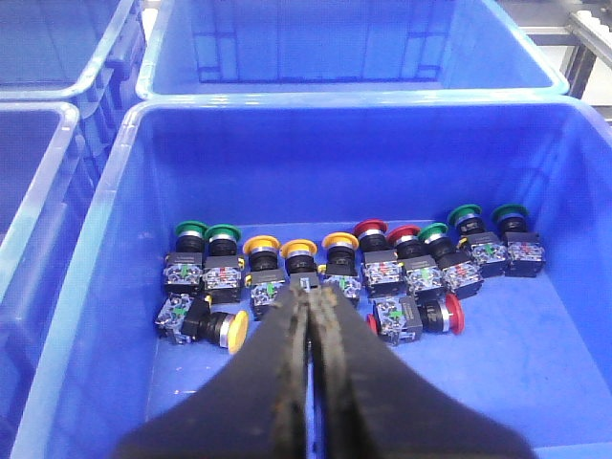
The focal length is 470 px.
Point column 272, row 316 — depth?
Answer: 10 cm.
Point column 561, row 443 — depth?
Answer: 38 cm.
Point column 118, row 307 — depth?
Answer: 33 cm.
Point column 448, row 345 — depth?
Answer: 44 cm.
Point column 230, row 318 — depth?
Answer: 41 cm.
